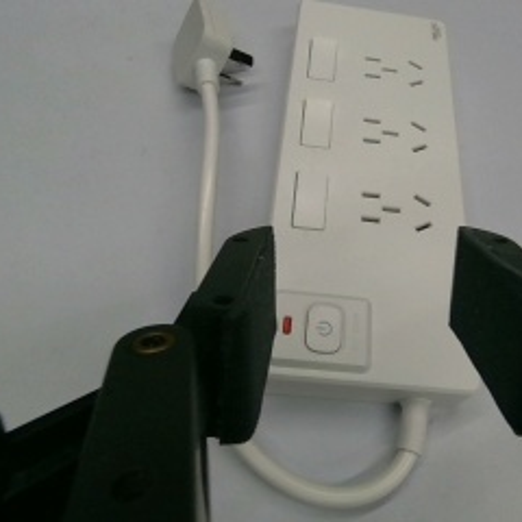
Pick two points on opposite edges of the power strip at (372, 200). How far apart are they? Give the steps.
Actual size ≈ 8.4 cm
Endpoints: (275, 198), (462, 203)
Apparent size = √((462 - 275)² + (203 - 198)²) = 187 px
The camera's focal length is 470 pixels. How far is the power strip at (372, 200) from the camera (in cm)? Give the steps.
Distance = focal length · actual size / apparent size = 470 · 8.4 / 187 = 21.1 cm
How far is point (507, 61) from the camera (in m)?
0.301
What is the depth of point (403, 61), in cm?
25.1
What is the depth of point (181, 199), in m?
0.224
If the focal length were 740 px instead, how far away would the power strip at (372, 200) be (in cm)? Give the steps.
Distance = focal length · actual size / apparent size = 740 · 8.4 / 187 = 33.2 cm
